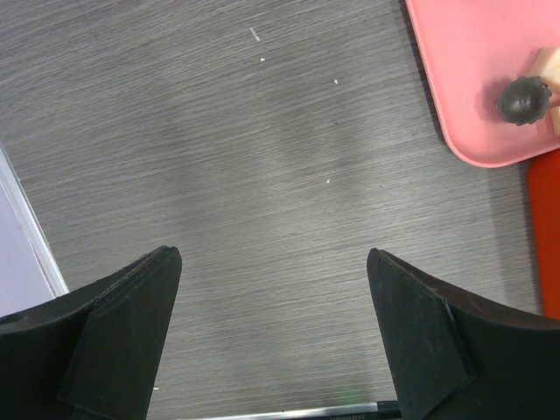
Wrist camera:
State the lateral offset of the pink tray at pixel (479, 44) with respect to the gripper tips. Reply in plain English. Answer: Looks like 135 mm to the right.
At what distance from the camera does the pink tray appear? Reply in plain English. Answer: It's 223 mm away.
